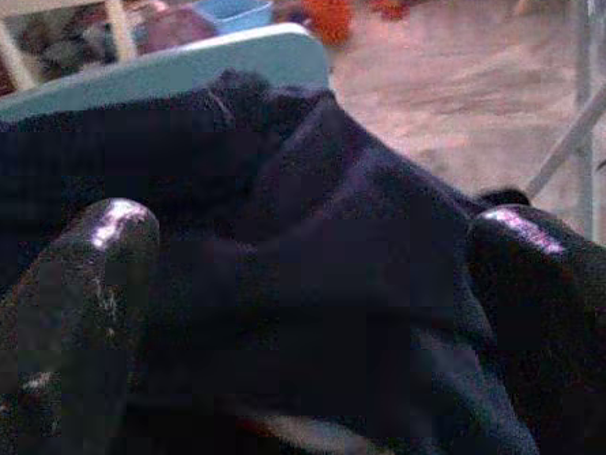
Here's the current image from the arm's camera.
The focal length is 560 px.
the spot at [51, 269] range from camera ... 7 cm
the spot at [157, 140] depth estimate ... 25 cm
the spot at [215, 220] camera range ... 25 cm
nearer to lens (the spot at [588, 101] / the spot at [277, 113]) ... the spot at [277, 113]
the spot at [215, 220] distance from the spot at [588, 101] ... 59 cm
